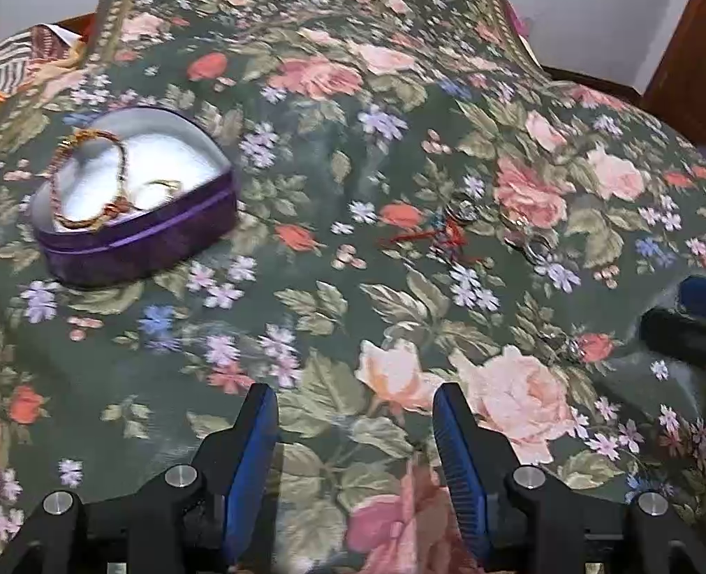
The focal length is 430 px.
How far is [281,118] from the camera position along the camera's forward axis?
0.240m

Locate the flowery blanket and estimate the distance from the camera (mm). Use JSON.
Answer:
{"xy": [425, 326], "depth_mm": 186}

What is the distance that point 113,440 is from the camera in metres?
0.127

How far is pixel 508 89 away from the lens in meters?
0.288

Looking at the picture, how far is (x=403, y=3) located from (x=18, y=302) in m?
0.688

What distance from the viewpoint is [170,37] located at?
1.423ft

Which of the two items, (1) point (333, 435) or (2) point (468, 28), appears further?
(2) point (468, 28)

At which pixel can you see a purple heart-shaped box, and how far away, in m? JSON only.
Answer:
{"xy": [135, 250], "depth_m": 0.165}

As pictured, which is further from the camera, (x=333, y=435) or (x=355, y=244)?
(x=355, y=244)

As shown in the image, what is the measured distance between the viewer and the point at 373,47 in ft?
1.016

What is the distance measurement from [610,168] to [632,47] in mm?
2172

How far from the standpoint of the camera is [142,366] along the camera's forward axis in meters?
0.149

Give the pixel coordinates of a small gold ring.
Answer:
[164, 184]

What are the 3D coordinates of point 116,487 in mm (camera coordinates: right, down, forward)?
(-81, 69, 119)

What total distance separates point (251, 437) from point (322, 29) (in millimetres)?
331

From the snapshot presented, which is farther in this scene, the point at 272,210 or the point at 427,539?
the point at 272,210

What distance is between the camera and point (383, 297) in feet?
0.629

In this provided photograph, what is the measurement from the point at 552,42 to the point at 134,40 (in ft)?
6.093

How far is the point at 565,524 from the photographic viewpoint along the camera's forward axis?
6.0cm

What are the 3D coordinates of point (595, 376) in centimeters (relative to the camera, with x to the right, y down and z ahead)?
(11.6, 4.3, 17.9)
